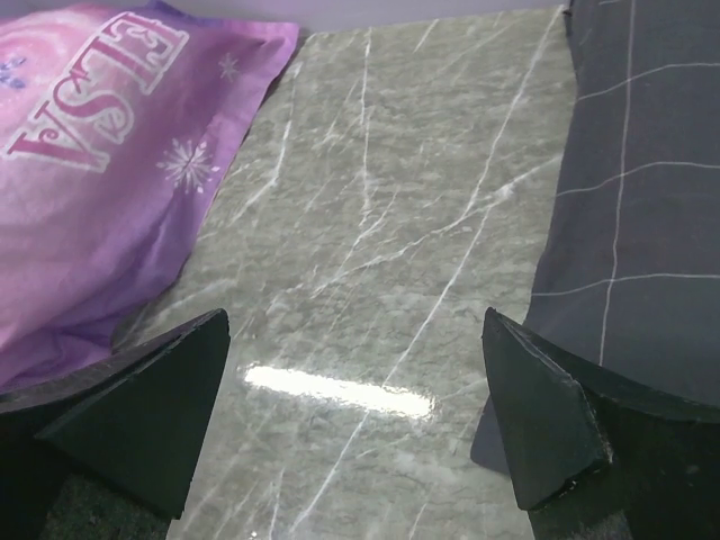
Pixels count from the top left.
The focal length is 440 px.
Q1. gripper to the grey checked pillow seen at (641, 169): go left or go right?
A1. My answer: right.

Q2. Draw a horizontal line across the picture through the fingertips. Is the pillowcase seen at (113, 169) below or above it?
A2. In the picture, the pillowcase seen at (113, 169) is above the fingertips.

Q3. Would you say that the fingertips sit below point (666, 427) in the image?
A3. No.

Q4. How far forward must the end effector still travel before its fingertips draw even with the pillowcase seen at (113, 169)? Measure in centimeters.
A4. Around 29.2 centimeters to go.

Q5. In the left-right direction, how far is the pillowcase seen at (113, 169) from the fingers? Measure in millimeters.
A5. Probably 267 millimeters to the left.

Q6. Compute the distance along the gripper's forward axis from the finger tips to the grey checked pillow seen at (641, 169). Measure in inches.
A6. About 7.3 inches along the axis.

